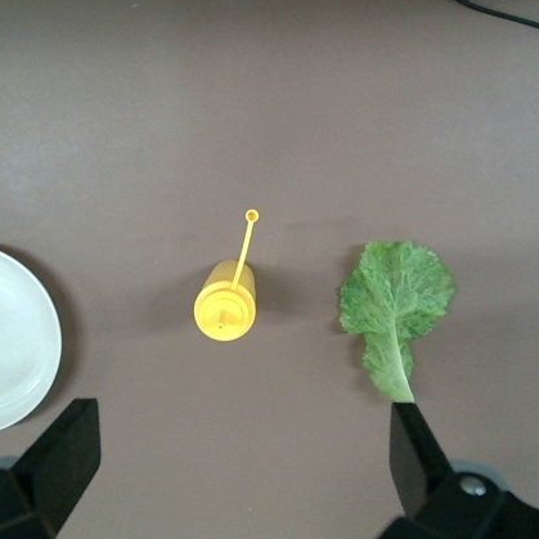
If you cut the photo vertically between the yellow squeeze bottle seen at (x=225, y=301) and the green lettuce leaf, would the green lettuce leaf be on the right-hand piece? yes
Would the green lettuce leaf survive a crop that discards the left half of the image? yes
